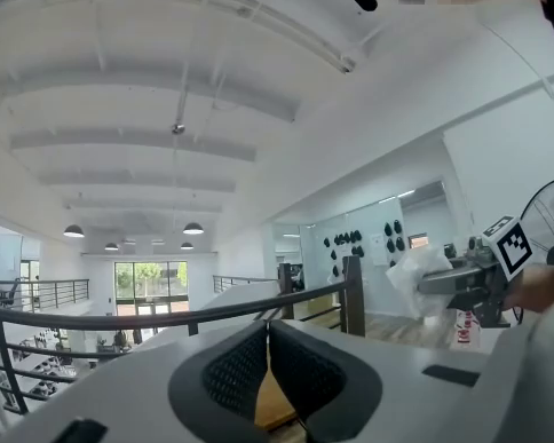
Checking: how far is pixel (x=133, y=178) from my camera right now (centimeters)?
Pixel (x=133, y=178) sits about 336.8 centimeters away.
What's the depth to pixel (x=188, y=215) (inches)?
215.4 inches from the camera.
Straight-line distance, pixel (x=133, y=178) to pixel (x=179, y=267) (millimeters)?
Around 3704 millimeters, point to point.
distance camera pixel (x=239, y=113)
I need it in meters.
I'd say 2.547 meters.
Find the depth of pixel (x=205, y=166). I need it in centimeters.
It's roughly 379.4 centimeters from the lens.
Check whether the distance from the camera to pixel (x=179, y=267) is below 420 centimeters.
Nope
